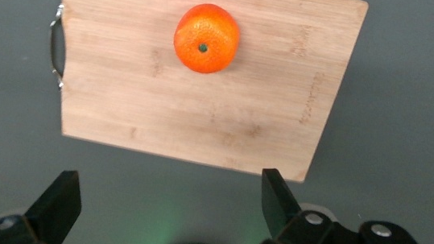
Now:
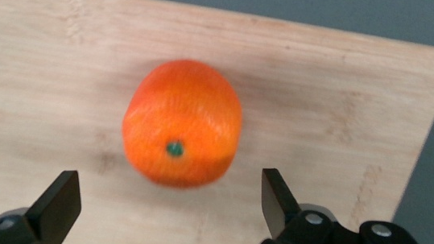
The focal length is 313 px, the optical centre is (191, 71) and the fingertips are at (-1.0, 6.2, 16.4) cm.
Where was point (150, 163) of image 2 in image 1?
[190, 55]
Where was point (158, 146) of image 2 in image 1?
[194, 46]
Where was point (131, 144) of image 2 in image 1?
[179, 46]
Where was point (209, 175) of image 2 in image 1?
[220, 63]
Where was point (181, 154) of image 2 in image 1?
[206, 50]
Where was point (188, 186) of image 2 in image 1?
[209, 70]
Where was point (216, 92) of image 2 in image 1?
[225, 19]
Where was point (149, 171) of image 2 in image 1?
[188, 61]
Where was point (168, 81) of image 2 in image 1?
[199, 12]
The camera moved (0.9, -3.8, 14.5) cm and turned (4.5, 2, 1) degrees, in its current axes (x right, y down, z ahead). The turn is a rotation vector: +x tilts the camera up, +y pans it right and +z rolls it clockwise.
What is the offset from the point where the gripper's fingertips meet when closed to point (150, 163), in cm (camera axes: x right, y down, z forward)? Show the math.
Same point in image 1: (190, 55)
Lens distortion: small
Corrected for the turn = (190, 55) rotated by (-4.5, -2, -1) degrees = (179, 80)
Disparity in y = 80 - 163 = -83 px
Pixels from centre = 80 - 71 = 9 px
Depth = (focal length × move down - pixels from centre × move ahead) / disparity = (313 × (-3.8) - 9 × 14.5) / (-83) = (-1189.4 - 130.5) / (-83) = -1319.9 / (-83) = 15.9 cm
Right of the camera = (x - centre x) × depth / focal length = (150 - 191) × 15.9 / 313 = -2.1 cm
Down from the camera = (y - centre y) × depth / focal length = (163 - 71) × 15.9 / 313 = 4.7 cm
From the fingertips = (right, down, depth) - fingertips = (-2.1, 4.7, 15.9) - (-1.0, 6.2, 16.4) = (-1.1, -1.5, -0.5) cm
If I closed now, would that point be between the fingertips? maybe
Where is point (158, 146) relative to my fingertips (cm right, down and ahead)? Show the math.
Same point in image 1: (194, 46)
Lens distortion: small
Corrected for the turn = (194, 46) rotated by (-4.5, -2, -1) degrees = (183, 71)
Disparity in y = 71 - 146 = -75 px
Pixels from centre = 71 - 71 = 0 px
Depth = (focal length × move down - pixels from centre × move ahead) / disparity = (313 × (-3.8) - 0 × 14.5) / (-75) = (-1189.4 - 0) / (-75) = -1189.4 / (-75) = 15.9 cm
Right of the camera = (x - centre x) × depth / focal length = (158 - 191) × 15.9 / 313 = -1.7 cm
Down from the camera = (y - centre y) × depth / focal length = (146 - 71) × 15.9 / 313 = 3.8 cm
From the fingertips = (right, down, depth) - fingertips = (-1.7, 3.8, 15.9) - (-1.0, 6.2, 16.4) = (-0.7, -2.4, -0.5) cm
If I closed now, would that point be between the fingertips? no
